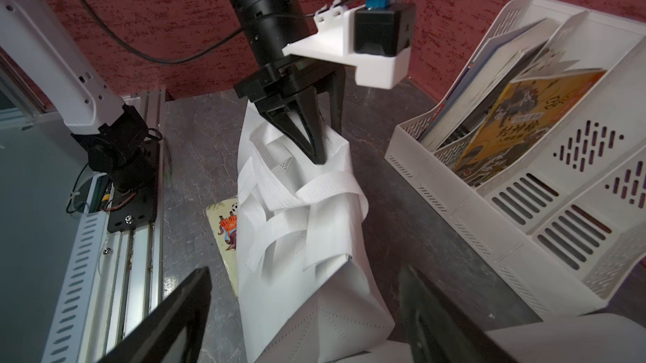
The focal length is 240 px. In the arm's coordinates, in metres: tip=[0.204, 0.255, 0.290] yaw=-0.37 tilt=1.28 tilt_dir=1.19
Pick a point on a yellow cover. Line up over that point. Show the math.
Yellow cover: pixel (534, 102)
Going straight down, the gripper lands: below the image
Offset right in the image: about 0.326 m
Offset up in the image: about 0.252 m
Image right, in the arm's axes = (cos(yaw), sin(yaw)) = (cos(-0.37), sin(-0.37)) = (0.932, -0.362)
Image up, in the arm's axes = (-sin(yaw), cos(yaw)) = (0.362, 0.932)
Move = offset right * image right + offset up * image up = 0.326 * (0.932, -0.362) + 0.252 * (0.362, 0.932) = (0.395, 0.117) m
Goal = tip + move = (0.204, 0.255) + (0.395, 0.117) = (0.599, 0.372) m
Length of the move = sqrt(0.395^2 + 0.117^2) = 0.412 m
Lined up to begin with (within 0.02 m)? 0.412 >= 0.02, so no
